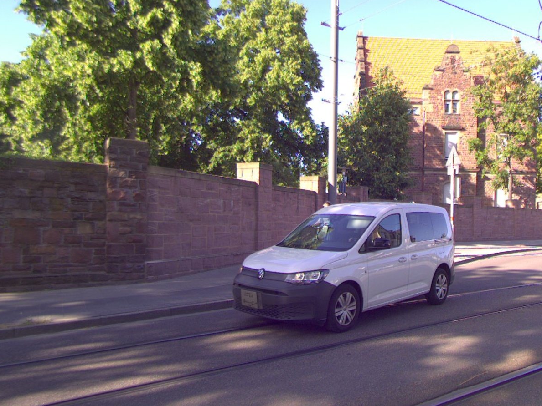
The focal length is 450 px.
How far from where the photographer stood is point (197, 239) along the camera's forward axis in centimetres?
1098

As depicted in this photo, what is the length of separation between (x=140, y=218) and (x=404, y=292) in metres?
5.48

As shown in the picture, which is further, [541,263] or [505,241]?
[505,241]

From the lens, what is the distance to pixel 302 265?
6.49 metres

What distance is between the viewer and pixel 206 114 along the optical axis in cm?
4008

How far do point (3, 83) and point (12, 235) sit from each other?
472 inches

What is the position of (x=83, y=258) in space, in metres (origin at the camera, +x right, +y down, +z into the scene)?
(-3.53, 1.03, 9.17)

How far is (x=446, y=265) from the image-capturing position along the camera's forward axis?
815 centimetres

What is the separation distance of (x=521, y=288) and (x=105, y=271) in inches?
339

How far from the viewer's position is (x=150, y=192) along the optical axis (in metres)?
9.73

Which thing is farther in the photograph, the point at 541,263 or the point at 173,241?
the point at 541,263

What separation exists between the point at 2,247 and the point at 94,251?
143cm

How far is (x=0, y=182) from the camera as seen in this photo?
8695 mm

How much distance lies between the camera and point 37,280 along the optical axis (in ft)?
28.7

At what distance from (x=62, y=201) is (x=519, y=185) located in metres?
43.1

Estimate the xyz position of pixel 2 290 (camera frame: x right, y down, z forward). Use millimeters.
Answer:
(-4546, 1458, 8425)

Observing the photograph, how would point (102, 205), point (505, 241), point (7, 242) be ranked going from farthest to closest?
point (505, 241)
point (102, 205)
point (7, 242)

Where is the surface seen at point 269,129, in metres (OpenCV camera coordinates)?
(-0.04, -5.21, 33.34)

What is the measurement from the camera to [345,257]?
6297 millimetres

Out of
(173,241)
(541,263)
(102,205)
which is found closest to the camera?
(102,205)

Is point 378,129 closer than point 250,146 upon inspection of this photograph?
Yes

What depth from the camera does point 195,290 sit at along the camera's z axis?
8349 mm

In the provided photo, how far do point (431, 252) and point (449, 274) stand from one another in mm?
889
